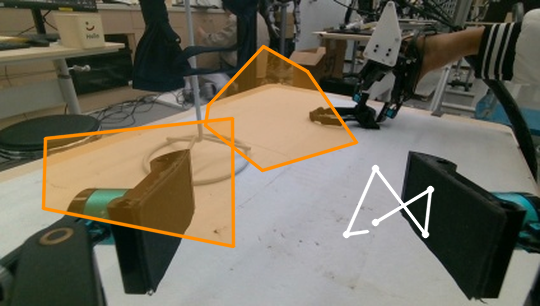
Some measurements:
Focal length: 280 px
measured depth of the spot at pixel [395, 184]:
32.5 cm
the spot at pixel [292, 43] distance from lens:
370.4 cm
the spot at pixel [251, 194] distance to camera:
29.8 cm
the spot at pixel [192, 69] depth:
22.4 cm
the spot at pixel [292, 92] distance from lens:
69.1 cm
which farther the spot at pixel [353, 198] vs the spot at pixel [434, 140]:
the spot at pixel [434, 140]
